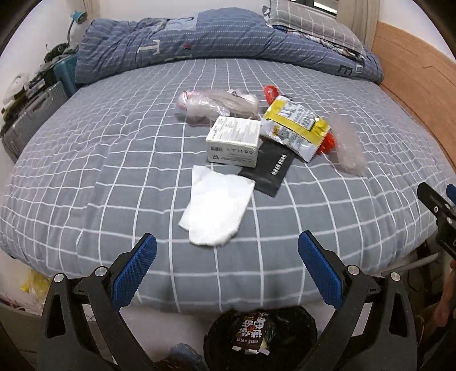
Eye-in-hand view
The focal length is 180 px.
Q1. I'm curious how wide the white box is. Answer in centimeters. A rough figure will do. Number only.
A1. 7

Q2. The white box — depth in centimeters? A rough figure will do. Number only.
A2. 22

